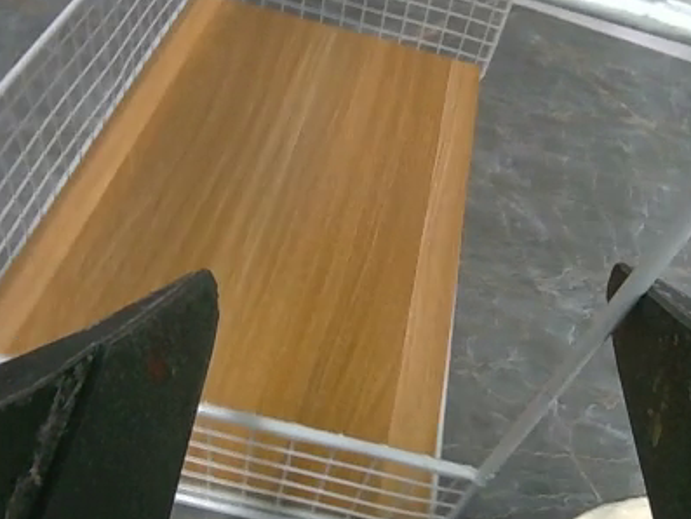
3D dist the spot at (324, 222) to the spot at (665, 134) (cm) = 26
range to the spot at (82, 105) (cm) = 36
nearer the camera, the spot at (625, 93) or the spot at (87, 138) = spot at (87, 138)
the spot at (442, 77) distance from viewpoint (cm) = 42
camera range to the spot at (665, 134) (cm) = 45
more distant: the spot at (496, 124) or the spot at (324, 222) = spot at (496, 124)
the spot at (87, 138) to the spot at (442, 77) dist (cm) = 21
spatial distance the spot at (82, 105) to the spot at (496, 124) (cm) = 24
